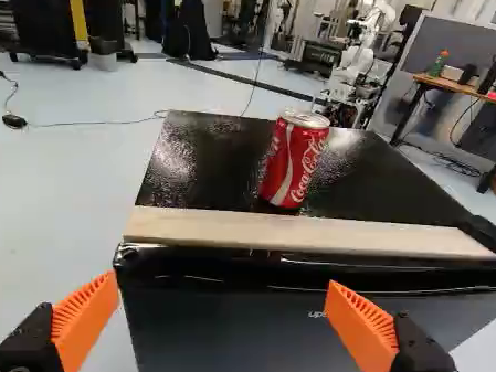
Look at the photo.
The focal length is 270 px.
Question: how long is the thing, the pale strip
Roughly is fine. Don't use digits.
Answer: Forty-three centimetres

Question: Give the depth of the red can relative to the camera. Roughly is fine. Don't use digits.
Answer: Twenty-nine centimetres

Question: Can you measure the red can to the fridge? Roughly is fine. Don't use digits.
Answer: Twenty-six centimetres

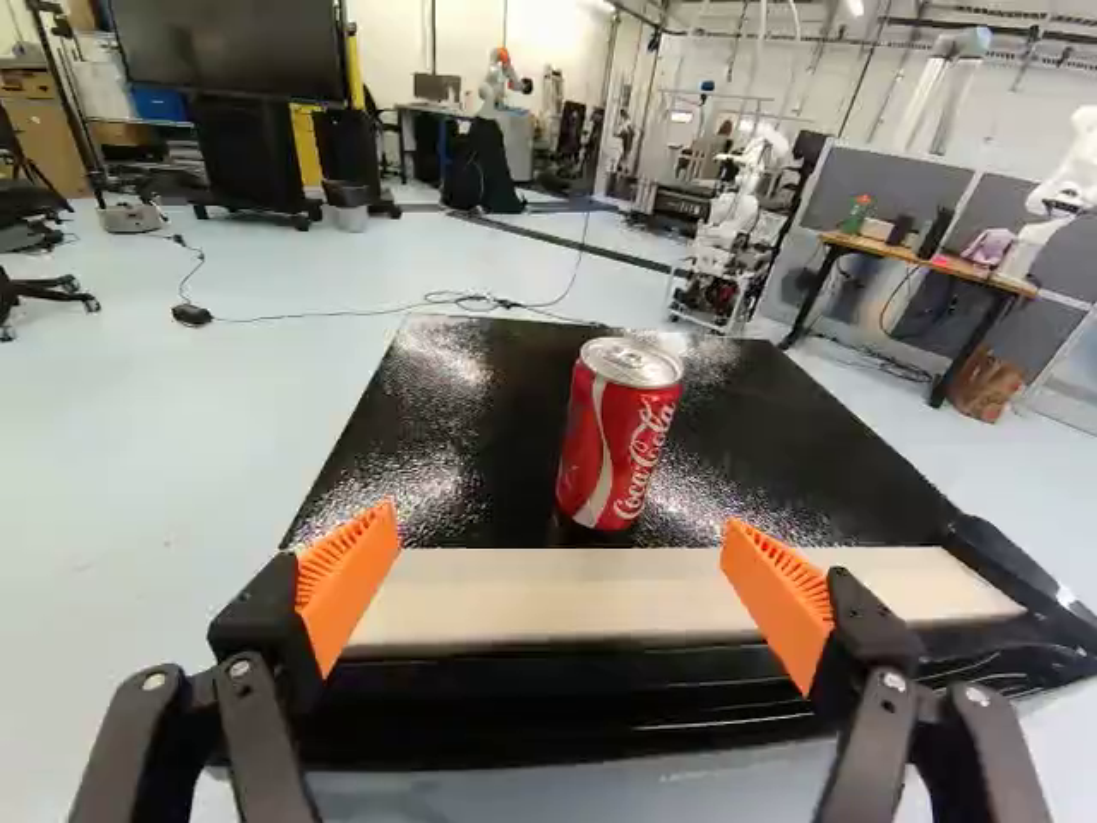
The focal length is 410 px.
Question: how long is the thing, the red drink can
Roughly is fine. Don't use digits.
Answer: Eleven centimetres

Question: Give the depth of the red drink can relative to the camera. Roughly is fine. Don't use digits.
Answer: Twenty-one centimetres

